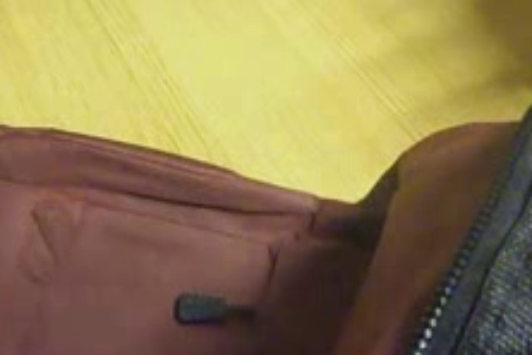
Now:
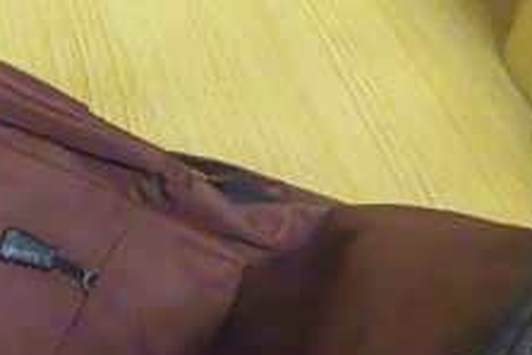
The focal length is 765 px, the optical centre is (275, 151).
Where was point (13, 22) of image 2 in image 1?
[109, 124]
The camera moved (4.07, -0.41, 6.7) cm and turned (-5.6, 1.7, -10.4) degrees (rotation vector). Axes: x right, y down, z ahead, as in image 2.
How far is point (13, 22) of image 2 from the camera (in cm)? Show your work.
Same point in image 1: (109, 124)
Lens distortion: too large to triangulate
Depth ≈ 44.4 cm
